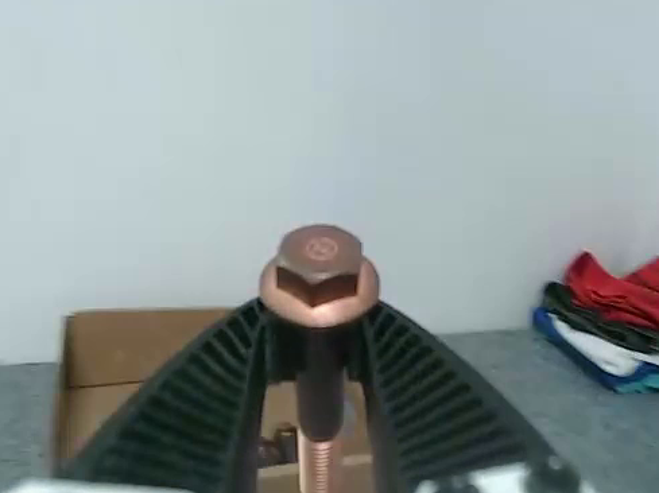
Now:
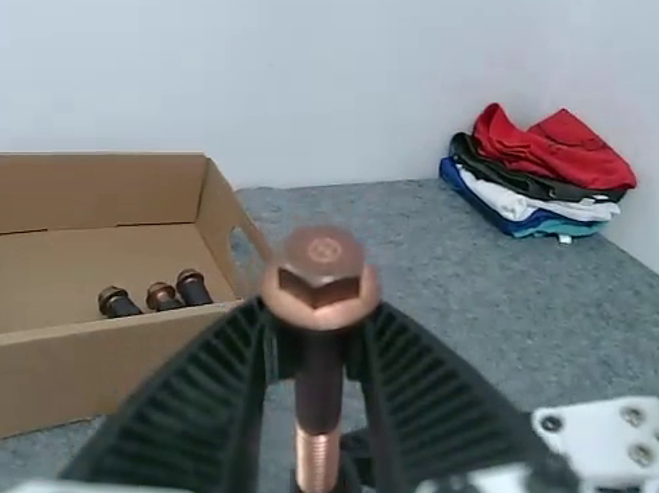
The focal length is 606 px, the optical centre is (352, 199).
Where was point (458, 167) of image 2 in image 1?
[552, 317]
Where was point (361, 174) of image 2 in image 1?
[451, 324]
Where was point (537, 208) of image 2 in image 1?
[640, 361]
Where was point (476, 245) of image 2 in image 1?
[576, 402]
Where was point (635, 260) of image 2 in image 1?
out of view
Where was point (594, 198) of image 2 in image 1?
out of view
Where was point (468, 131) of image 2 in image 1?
[559, 280]
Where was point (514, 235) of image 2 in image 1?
[617, 390]
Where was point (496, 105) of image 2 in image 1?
[587, 254]
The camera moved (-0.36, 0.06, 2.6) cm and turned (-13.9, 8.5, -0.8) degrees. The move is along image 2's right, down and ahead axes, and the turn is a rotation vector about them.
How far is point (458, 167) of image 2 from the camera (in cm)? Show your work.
Same point in image 1: (552, 317)
Lens distortion: small
Without the rotation = (552, 317) rotated by (13.9, -8.5, 0.8) degrees = (453, 169)
Disparity in x = 453 - 458 = -5 px, too small to triangulate
Depth by eye ≈ 74.3 cm
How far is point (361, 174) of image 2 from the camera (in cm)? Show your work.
Same point in image 1: (451, 324)
Lens distortion: small
Without the rotation = (451, 324) rotated by (13.9, -8.5, 0.8) degrees = (358, 175)
Disparity in x = 358 - 361 = -3 px, too small to triangulate
Depth by eye ≈ 70.5 cm
